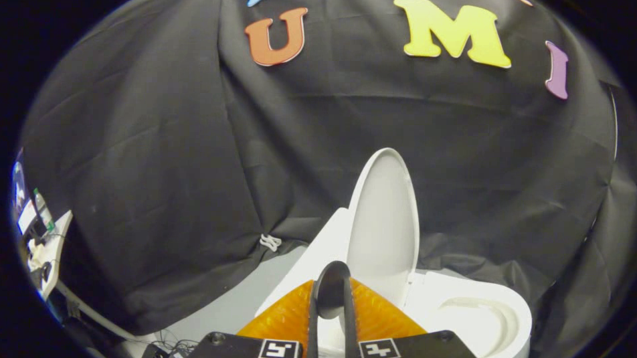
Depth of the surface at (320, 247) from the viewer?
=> about 43.0 centimetres
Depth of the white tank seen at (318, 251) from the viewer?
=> about 41.9 centimetres
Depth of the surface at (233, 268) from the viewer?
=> about 109.2 centimetres
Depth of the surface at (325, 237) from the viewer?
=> about 46.1 centimetres
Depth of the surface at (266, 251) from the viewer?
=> about 128.8 centimetres
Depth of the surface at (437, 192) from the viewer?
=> about 85.0 centimetres
